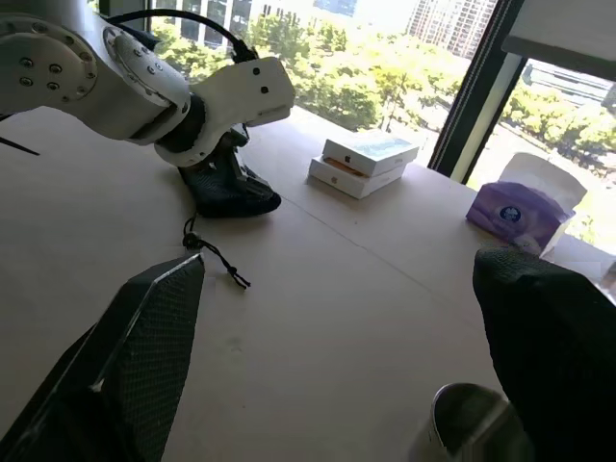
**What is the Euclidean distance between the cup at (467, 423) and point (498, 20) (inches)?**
33.2

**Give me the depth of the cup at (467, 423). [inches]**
8.7

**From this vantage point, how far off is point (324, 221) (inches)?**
18.1

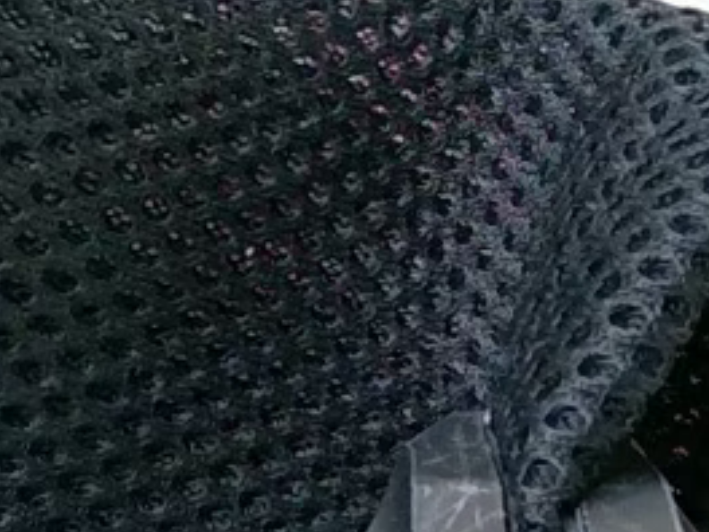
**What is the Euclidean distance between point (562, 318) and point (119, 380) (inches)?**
1.6

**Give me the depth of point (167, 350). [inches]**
3.8

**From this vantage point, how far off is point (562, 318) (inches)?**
3.1

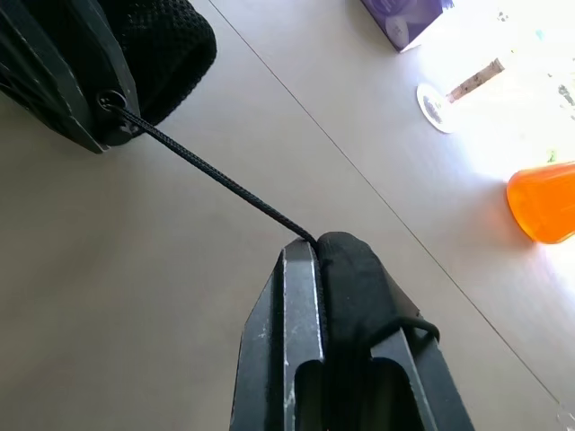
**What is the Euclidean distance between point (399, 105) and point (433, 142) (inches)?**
2.4

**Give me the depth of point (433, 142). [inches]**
15.9

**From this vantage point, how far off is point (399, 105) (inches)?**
15.1

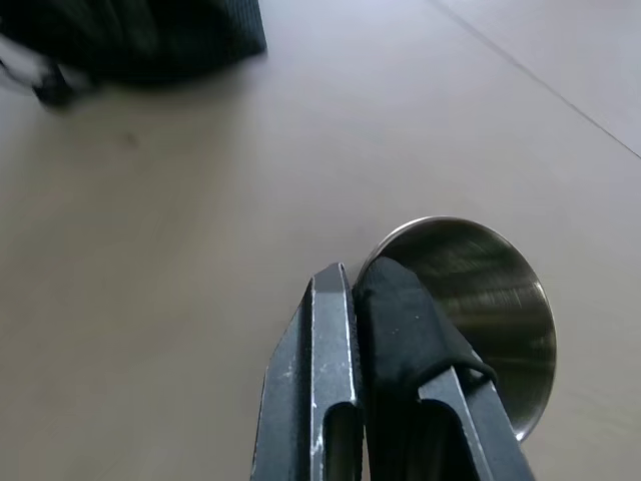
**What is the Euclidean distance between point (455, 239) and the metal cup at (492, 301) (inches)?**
1.1

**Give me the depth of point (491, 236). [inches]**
5.8

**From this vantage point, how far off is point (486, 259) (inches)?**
5.9

